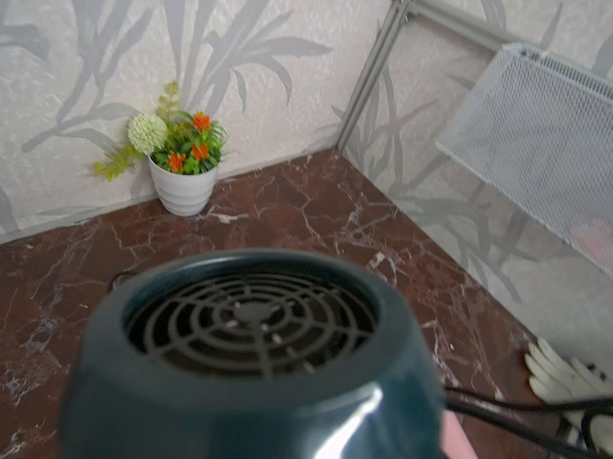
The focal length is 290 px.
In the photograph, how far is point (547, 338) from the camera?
0.724 m

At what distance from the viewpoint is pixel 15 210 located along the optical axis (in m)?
0.415

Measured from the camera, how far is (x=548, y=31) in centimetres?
57.0

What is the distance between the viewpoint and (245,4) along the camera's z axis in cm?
46.5

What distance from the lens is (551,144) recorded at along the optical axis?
1.934ft

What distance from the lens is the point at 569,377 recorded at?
0.623 metres

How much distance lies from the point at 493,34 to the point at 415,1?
0.580ft

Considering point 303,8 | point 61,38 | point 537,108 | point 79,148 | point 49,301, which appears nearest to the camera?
point 61,38

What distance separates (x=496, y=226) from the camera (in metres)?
0.723

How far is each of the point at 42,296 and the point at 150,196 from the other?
244 millimetres

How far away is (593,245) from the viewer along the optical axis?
0.536 m

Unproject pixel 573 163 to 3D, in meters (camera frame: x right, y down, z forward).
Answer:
(0.452, -0.107, 0.577)

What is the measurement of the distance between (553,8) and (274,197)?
575mm

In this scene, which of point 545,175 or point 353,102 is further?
point 353,102

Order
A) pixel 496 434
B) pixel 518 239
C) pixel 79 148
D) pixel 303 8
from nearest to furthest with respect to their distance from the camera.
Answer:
pixel 79 148, pixel 496 434, pixel 303 8, pixel 518 239

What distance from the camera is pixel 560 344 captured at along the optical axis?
710 millimetres

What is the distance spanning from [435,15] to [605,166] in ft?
1.311

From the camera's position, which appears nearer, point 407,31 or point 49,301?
point 49,301

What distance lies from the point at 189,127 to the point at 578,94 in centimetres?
62.6

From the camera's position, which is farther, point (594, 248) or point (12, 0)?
point (594, 248)

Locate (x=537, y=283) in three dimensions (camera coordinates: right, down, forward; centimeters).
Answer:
(48.2, 10.8, 70.4)

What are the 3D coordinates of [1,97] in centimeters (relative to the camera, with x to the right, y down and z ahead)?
(-39.2, -16.0, 32.0)

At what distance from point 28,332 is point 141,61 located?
399 millimetres
